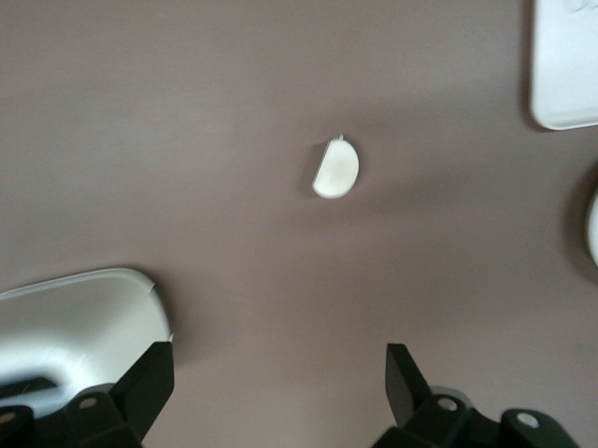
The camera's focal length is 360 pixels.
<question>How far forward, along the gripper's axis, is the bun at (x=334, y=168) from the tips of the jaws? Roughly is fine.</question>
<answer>approximately 23 cm</answer>
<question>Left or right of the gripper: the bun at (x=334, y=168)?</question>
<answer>right</answer>
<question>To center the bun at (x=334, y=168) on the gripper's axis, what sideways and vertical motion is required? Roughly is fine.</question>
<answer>right 4 cm; up 11 cm</answer>
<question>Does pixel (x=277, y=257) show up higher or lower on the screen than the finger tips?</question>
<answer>higher</answer>
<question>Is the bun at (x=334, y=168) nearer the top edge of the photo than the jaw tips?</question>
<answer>yes</answer>
